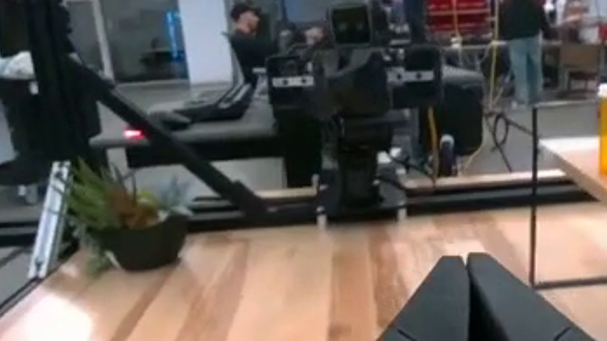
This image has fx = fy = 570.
What's the camera depth reading for the surface at (159, 72)? Tell me briefly.
=> Roughly 495 cm from the viewpoint.
What's the camera depth reading for the surface at (385, 173)? Tell me briefly.
=> Roughly 83 cm from the viewpoint.
What's the camera depth reading for the surface at (87, 178)? Tell me briefly.
=> Roughly 67 cm from the viewpoint.
What's the camera depth reading for the surface at (313, 141)? Tell me briefly.
=> Roughly 117 cm from the viewpoint.
What's the camera depth reading for the surface at (571, 58)? Tell me briefly.
=> Roughly 447 cm from the viewpoint.
What's the camera depth reading for the surface at (153, 334)? Tell me briefly.
=> Roughly 53 cm from the viewpoint.
Depth of the surface at (101, 53) from the viewer? Tell me briefly.
=> Its depth is about 496 cm.
The surface at (87, 178) and the surface at (385, 173): distance? Tell me briefly.
=> approx 39 cm
